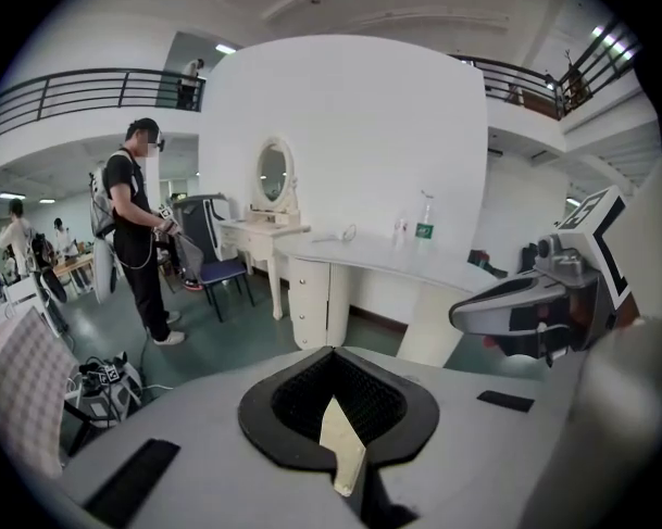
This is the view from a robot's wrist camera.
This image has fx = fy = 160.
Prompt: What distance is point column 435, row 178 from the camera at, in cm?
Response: about 82.4 cm

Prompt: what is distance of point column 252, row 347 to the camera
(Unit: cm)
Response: about 101.5 cm

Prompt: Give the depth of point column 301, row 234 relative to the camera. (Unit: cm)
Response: about 108.5 cm

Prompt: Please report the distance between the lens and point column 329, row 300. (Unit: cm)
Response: about 86.2 cm

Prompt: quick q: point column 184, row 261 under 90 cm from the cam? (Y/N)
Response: N

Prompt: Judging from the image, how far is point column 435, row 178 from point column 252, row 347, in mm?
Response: about 1616 mm

